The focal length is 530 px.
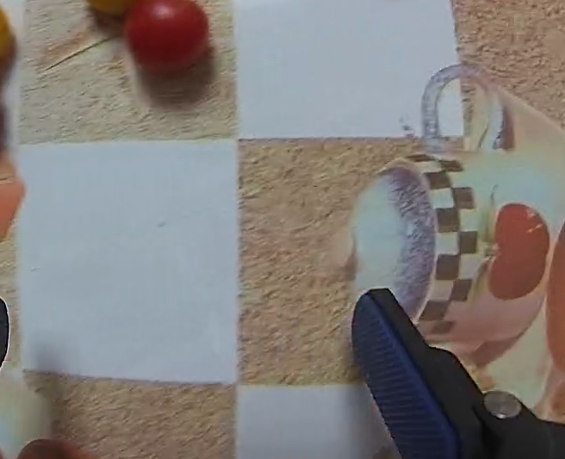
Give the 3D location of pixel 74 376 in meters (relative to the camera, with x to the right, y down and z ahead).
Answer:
(-0.057, 0.044, 0.140)

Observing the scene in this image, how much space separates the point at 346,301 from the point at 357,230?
19 mm

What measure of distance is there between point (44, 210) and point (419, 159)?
104mm

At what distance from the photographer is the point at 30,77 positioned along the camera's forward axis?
0.134 m

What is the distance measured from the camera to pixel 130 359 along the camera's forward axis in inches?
5.51

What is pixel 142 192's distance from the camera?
0.451 feet

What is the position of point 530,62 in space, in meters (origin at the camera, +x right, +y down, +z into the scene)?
(0.075, -0.046, 0.139)

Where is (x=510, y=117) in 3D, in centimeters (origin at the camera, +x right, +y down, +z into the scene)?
(6.6, -2.9, 14.0)

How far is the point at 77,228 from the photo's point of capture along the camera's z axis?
0.137 metres

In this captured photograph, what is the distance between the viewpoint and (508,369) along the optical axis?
14.4cm

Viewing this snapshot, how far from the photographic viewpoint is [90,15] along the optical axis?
0.134 metres

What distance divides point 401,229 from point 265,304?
41 millimetres

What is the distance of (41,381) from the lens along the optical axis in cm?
14.0

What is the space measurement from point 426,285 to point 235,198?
0.188ft

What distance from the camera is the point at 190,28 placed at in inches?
4.70

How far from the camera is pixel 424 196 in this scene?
140 mm

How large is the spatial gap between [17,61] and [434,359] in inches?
5.24

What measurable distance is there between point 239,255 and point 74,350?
0.179ft
